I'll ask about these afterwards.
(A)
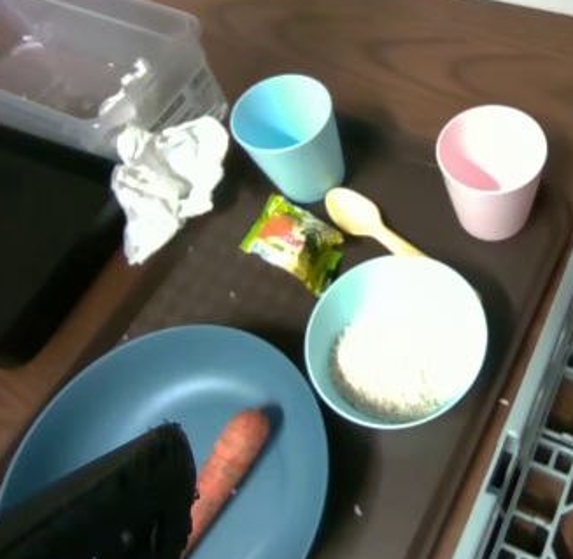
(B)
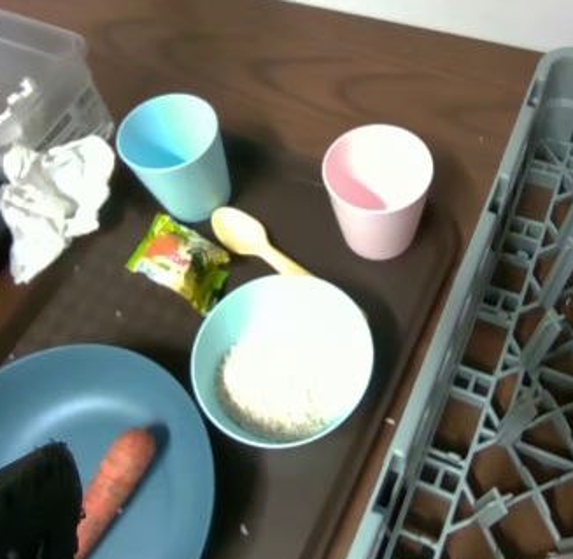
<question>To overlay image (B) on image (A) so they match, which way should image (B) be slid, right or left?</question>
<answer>right</answer>
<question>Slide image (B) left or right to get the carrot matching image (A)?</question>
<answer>right</answer>
